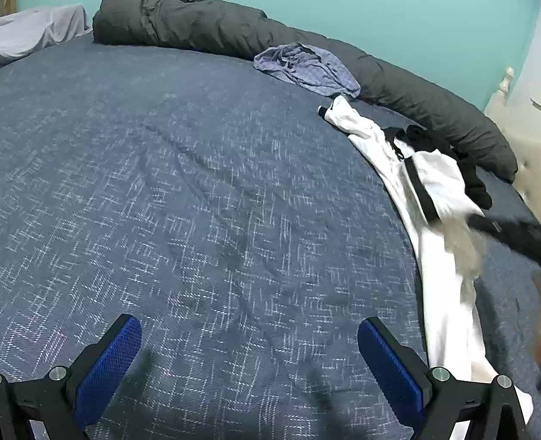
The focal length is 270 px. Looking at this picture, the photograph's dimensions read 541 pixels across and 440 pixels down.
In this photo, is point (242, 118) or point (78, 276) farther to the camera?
point (242, 118)

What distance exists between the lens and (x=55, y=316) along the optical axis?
112mm

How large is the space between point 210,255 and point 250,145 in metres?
0.172

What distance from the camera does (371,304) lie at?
8.19 inches

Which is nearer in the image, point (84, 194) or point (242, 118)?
point (84, 194)

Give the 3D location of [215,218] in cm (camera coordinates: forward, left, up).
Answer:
(21.2, 4.4, 0.2)

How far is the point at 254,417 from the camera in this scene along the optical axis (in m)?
0.120

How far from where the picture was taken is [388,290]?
0.743 feet

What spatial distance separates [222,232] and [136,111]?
233mm

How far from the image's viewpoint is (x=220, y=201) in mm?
226

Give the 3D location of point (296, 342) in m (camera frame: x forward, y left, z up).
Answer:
(0.165, -0.019, -0.082)

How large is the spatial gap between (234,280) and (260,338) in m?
0.044

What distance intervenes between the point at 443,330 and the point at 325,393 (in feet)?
0.457

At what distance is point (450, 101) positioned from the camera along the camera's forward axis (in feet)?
2.570

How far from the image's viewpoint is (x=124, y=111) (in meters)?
0.299

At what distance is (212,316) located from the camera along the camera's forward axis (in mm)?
157

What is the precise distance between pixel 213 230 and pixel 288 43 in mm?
707

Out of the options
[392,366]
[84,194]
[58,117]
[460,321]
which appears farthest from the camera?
[58,117]

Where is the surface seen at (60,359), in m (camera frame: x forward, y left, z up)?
(0.096, 0.114, -0.076)

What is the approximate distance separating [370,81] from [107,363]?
35.54 inches

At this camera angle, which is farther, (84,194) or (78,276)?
(84,194)

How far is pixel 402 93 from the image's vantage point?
0.745 meters

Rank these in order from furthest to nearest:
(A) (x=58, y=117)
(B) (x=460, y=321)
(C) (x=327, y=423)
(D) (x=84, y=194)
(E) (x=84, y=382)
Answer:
1. (A) (x=58, y=117)
2. (B) (x=460, y=321)
3. (D) (x=84, y=194)
4. (C) (x=327, y=423)
5. (E) (x=84, y=382)
